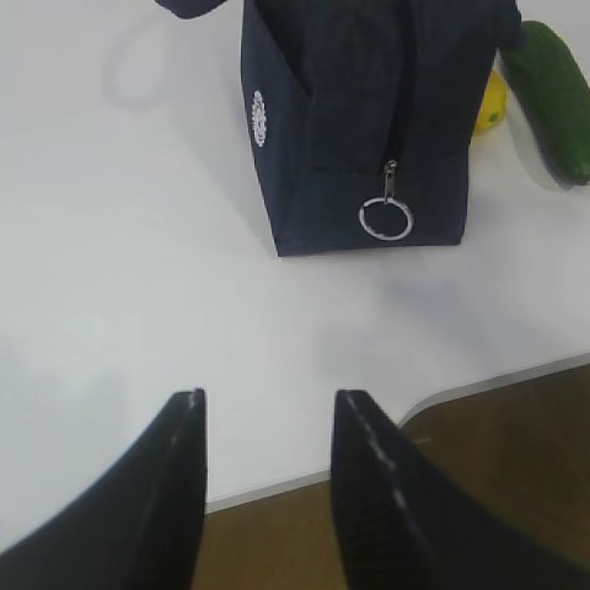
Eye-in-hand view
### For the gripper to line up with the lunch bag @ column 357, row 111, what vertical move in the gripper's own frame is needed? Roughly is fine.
Up 40 millimeters.

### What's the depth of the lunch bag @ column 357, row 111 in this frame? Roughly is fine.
Around 303 millimeters.

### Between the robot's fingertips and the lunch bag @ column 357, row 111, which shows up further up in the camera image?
The lunch bag @ column 357, row 111.

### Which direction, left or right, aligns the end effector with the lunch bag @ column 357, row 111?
Right.

